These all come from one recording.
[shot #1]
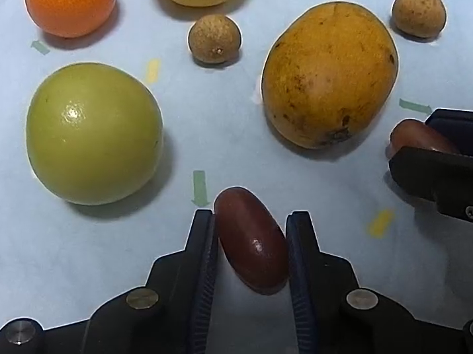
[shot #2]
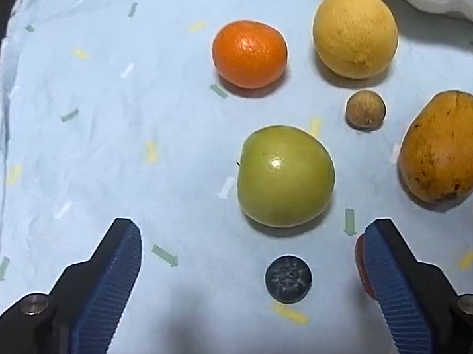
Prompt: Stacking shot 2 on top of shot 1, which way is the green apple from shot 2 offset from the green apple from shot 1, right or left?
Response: right

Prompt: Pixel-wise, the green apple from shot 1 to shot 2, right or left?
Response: right

